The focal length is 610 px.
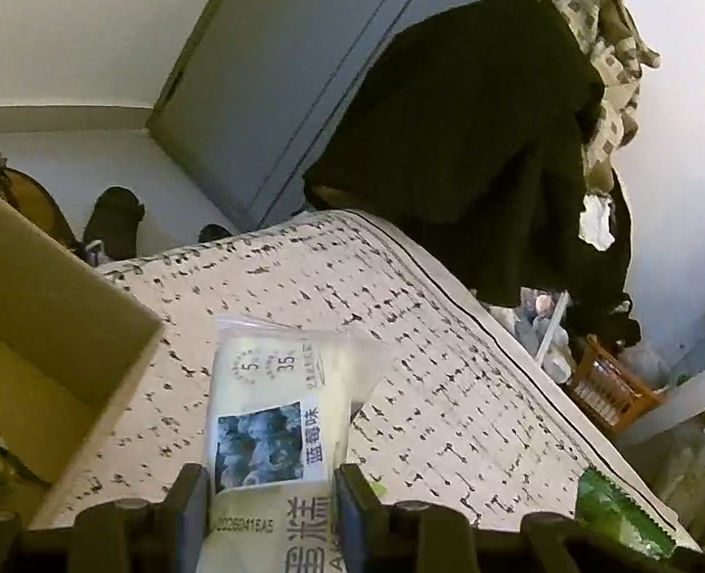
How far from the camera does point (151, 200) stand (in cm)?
138.6

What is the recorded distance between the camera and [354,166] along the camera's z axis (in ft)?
2.659

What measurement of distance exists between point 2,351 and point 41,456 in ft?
0.245

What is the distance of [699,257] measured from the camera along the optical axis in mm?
1011

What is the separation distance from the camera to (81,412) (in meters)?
0.330

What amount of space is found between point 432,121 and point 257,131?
82.4 cm

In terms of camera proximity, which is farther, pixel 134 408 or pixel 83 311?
pixel 134 408

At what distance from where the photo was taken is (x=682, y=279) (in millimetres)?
1034

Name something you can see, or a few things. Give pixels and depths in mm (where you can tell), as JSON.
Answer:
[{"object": "grey door", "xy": [322, 35], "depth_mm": 1346}, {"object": "open cardboard box", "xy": [118, 377]}, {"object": "pale yellow cake packet", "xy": [273, 434], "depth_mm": 143}, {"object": "green packet", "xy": [619, 512]}]

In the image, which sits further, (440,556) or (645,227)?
(645,227)

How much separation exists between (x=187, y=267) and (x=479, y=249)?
0.396 meters

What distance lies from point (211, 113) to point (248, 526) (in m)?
1.531

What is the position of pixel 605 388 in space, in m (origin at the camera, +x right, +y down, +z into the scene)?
(0.345, 0.130, 0.761)

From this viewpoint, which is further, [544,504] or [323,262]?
[323,262]

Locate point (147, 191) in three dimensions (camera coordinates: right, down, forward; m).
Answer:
(-0.493, -0.236, 1.404)

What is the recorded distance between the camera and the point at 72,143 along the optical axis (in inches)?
53.89

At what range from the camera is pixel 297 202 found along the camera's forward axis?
1.454m

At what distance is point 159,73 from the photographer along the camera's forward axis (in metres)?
1.531
